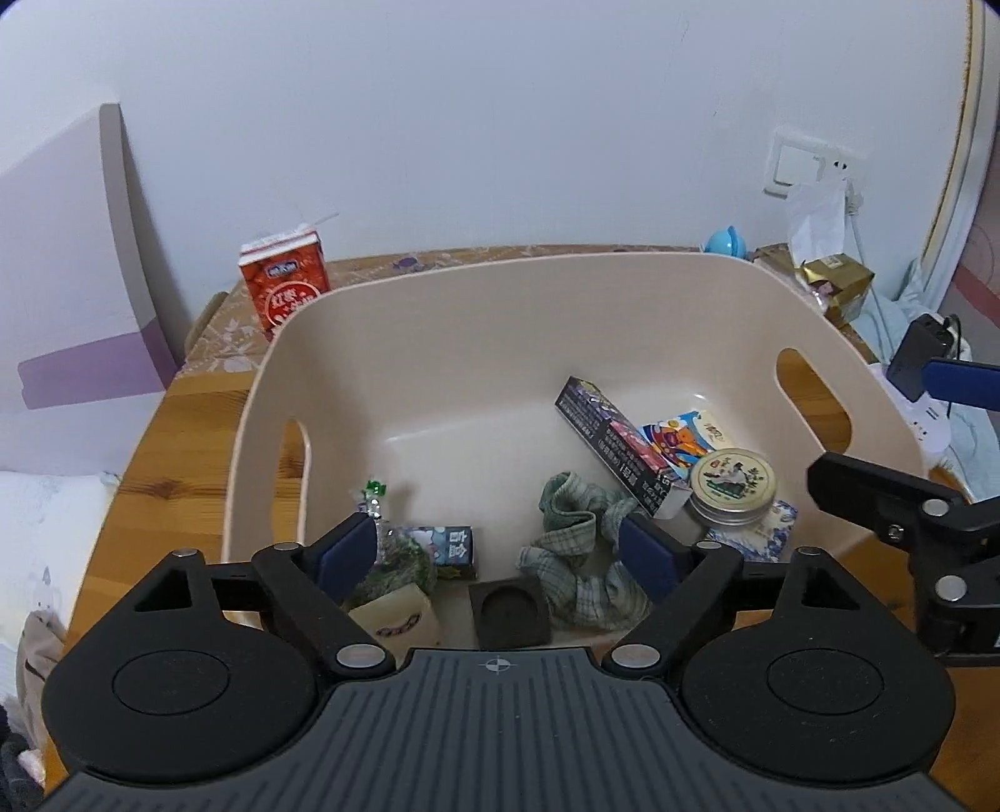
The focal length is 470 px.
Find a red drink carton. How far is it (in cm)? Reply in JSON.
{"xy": [285, 285], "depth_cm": 28.1}
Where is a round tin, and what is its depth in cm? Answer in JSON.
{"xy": [735, 484], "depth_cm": 23.5}
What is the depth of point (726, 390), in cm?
31.0
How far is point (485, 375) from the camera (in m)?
0.298
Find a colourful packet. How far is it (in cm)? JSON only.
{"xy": [684, 433], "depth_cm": 28.3}
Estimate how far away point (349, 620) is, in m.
0.071
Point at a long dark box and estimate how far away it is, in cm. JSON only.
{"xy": [616, 447], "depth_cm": 26.8}
